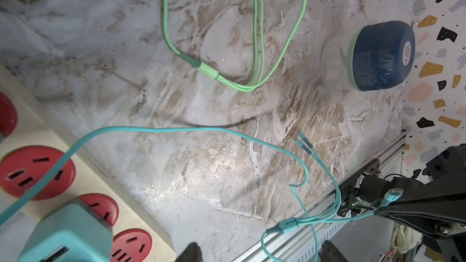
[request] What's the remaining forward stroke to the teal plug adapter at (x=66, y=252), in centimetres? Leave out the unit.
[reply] 1.1
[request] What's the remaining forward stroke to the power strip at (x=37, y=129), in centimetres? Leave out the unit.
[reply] 5.7
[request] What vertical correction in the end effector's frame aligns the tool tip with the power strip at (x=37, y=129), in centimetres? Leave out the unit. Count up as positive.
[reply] 3.7
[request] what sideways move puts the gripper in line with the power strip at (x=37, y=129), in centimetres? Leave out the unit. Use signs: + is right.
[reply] -15.1
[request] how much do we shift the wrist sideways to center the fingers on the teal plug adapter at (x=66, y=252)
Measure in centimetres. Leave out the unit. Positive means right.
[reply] -11.5
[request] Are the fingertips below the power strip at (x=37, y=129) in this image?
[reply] yes
